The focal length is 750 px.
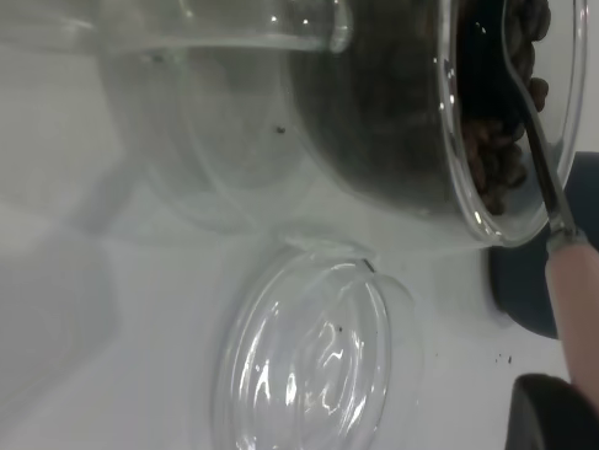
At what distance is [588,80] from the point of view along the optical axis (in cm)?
45.8

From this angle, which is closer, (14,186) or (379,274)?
(14,186)

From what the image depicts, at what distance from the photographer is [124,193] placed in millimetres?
184

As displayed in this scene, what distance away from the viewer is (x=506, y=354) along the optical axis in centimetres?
39.0

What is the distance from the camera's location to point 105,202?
0.179m

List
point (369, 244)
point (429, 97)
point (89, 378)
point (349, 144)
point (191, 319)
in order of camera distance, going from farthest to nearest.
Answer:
point (369, 244) → point (191, 319) → point (89, 378) → point (349, 144) → point (429, 97)

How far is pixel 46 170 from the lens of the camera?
166 millimetres

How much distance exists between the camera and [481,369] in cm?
36.6

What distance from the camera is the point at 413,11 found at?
13.3 centimetres

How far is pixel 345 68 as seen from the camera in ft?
0.481

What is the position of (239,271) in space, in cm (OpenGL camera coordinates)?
(-1.8, -1.3, -21.8)

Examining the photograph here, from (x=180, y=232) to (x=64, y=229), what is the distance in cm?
3.5

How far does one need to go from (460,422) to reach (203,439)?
178 mm

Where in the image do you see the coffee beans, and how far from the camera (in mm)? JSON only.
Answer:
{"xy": [504, 154], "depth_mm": 177}

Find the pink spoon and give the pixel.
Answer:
(591, 312)

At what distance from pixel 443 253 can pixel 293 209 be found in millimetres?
108

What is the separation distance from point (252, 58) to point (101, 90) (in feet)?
0.175

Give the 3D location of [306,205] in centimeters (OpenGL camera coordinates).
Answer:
(0.2, 0.6, -24.2)

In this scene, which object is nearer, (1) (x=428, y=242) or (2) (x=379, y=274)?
(2) (x=379, y=274)
